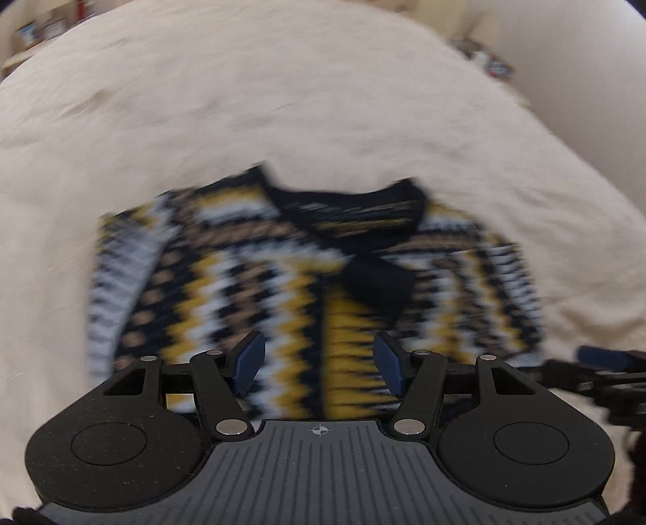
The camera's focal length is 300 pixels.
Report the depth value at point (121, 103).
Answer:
Roughly 10.7 in.
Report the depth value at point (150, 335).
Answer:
Roughly 7.0 in.
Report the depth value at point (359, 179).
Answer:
Roughly 12.4 in.
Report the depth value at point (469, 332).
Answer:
Roughly 9.7 in.
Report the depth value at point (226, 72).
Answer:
Roughly 14.0 in.
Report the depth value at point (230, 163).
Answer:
Roughly 10.8 in.
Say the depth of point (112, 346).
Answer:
I'd estimate 6.4 in.
